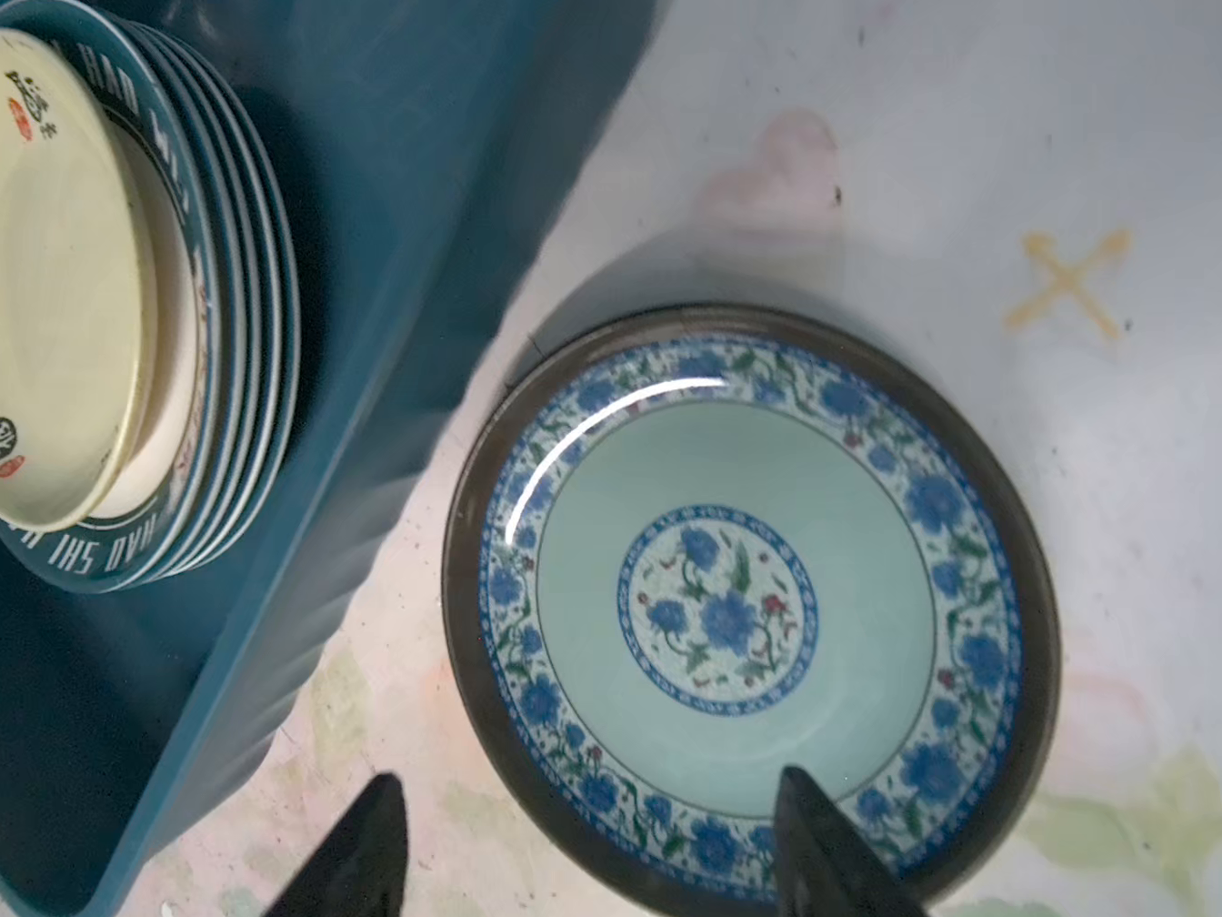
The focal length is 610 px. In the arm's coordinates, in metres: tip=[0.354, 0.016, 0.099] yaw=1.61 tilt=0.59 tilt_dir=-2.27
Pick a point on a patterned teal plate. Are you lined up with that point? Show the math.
Patterned teal plate: at (748, 575)
Going straight down, the gripper lands at: (708, 621)
Gap right in the image ≈ 0.011 m
Gap up in the image ≈ 0.013 m
Image right, in the arm's axes = (cos(yaw), sin(yaw)) = (cos(1.61), sin(1.61)) = (-0.039, 0.999)
Image up, in the arm's axes = (-sin(yaw), cos(yaw)) = (-0.999, -0.039)
Move = gap right · image right + gap up · image up = 0.011 · (-0.039, 0.999) + 0.013 · (-0.999, -0.039) = (-0.013, 0.010) m
Goal = tip + move = (0.354, 0.016) + (-0.013, 0.010) = (0.341, 0.026) m
Distance to move = √((-0.013)² + 0.010²) = 0.016 m
Lined up (within 0.02 m)? 0.016 < 0.02, so yes
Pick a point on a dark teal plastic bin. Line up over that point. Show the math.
Dark teal plastic bin: at (421, 22)
Going straight down, the gripper lands at: (708, 621)
Gap right in the image ≈ -0.088 m
Gap up in the image ≈ 0.165 m
Image right, in the arm's axes = (cos(yaw), sin(yaw)) = (cos(1.61), sin(1.61)) = (-0.039, 0.999)
Image up, in the arm's axes = (-sin(yaw), cos(yaw)) = (-0.999, -0.039)
Move = gap right · image right + gap up · image up = -0.088 · (-0.039, 0.999) + 0.165 · (-0.999, -0.039) = (-0.161, -0.094) m
Goal = tip + move = (0.354, 0.016) + (-0.161, -0.094) = (0.193, -0.078) m
Distance to move = √((-0.161)² + (-0.094)²) = 0.186 m
Lined up to begin with (within 0.02 m)? 0.186 ≥ 0.02, so no
